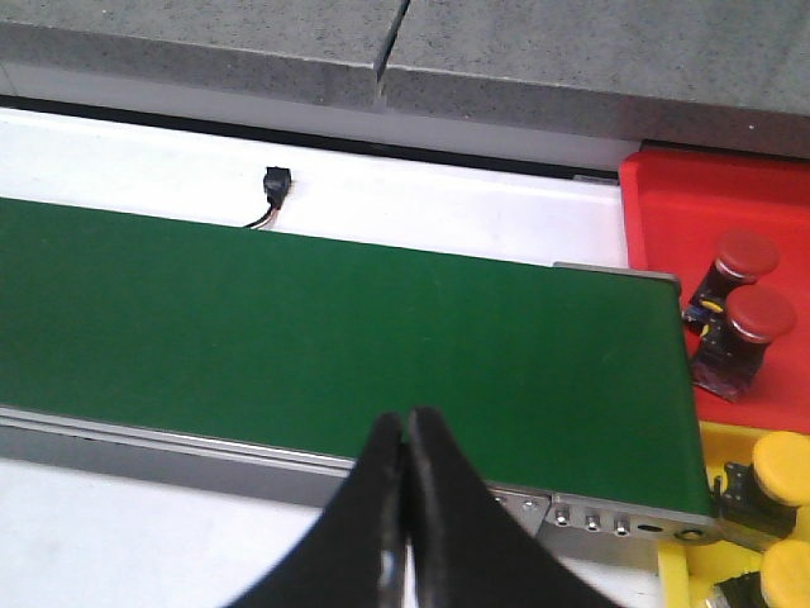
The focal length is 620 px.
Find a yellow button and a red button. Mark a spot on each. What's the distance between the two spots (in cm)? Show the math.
Yellow button: pixel (782, 450), depth ≈ 30.9 cm
Red button: pixel (757, 309), depth ≈ 36.4 cm
Gap in the image plane ≈ 7.0 cm
Depth gap = 36.4 − 30.9 = 5.5 cm
Straight-line distance = √(gap in the image plane² + depth gap²) = √(7.0² + 5.5²) = 8.9 cm
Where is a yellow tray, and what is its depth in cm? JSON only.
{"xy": [690, 570], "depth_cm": 34.5}
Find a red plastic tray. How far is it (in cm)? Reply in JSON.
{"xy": [685, 196], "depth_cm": 53.2}
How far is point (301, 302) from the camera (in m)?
0.376
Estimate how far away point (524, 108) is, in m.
0.501
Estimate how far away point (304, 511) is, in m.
0.368
